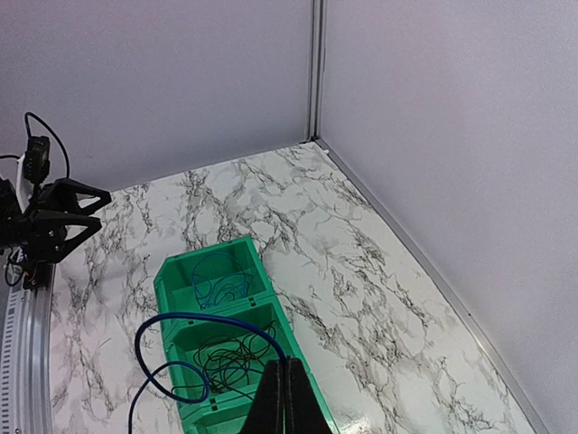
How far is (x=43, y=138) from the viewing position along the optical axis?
0.945 feet

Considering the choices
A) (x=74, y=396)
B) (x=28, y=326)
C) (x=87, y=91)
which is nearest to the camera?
(x=74, y=396)

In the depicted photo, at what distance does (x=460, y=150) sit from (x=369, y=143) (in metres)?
0.260

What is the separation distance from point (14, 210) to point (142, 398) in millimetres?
319

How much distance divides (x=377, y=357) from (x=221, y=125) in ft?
2.177

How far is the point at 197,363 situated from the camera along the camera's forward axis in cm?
40.6

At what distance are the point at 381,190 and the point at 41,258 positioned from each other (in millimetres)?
647

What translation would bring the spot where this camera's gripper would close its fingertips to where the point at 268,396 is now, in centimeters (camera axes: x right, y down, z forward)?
(-0.4, -0.5, -2.3)

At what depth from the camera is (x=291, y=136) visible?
35.58 inches

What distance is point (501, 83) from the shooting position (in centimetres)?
31.7

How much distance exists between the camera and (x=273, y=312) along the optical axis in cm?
42.3

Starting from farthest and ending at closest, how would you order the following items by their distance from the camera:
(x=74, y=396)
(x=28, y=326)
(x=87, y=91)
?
(x=87, y=91) → (x=28, y=326) → (x=74, y=396)

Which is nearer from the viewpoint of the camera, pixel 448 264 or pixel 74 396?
pixel 74 396

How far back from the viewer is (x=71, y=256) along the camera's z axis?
1.847 ft

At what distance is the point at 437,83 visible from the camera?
1.404 ft

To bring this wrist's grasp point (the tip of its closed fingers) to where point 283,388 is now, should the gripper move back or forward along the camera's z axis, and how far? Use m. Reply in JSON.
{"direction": "back", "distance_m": 0.017}

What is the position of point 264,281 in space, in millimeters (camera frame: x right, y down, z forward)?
(-25, 96, 440)

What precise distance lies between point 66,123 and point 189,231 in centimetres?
42.8

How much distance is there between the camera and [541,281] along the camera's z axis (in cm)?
32.2

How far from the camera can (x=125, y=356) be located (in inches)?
16.52

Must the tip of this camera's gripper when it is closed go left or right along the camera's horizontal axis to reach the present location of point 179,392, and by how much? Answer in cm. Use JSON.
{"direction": "left", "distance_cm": 13.7}

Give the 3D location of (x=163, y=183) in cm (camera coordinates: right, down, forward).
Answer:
(-29.2, -7.8, 73.4)

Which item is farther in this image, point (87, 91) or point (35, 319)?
point (87, 91)

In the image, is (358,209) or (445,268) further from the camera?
(358,209)

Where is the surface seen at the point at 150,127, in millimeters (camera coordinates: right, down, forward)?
(-333, -221, 723)

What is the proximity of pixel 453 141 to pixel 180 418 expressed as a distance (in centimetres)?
56.6

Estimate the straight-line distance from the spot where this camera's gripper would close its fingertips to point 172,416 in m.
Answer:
0.386
